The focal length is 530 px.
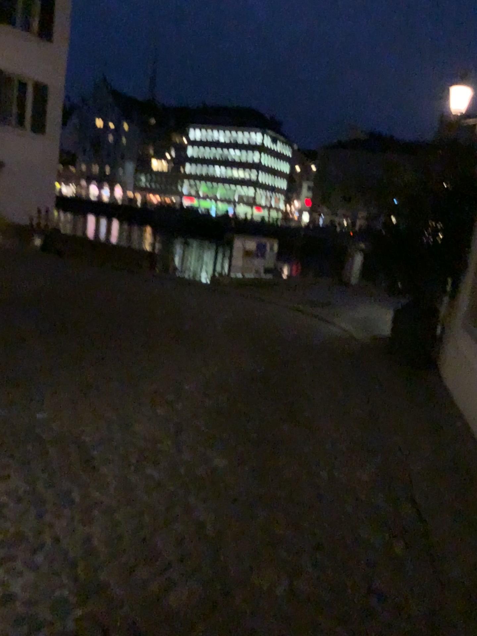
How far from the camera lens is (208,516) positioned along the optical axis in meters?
2.48

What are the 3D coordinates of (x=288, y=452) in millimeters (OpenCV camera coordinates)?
(325, 906, 3412)

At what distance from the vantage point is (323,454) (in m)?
3.46

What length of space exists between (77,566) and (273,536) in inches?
34.2

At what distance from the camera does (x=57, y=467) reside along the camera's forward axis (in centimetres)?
273

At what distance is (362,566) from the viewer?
2.29 meters

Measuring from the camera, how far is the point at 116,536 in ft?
7.27

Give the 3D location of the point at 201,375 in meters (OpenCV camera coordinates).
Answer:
(-0.34, 0.59, 4.90)

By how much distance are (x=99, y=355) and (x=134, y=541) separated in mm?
2979

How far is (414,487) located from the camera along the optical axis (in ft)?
10.4

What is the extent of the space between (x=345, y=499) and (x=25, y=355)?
3019mm

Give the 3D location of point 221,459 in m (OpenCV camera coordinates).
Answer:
(-0.10, 0.88, 3.13)

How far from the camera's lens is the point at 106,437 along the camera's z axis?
319 cm

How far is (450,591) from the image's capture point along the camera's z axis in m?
2.23

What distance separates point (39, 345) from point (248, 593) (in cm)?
362

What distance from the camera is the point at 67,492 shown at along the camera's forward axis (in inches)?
98.7

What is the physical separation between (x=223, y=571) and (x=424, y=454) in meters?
2.13
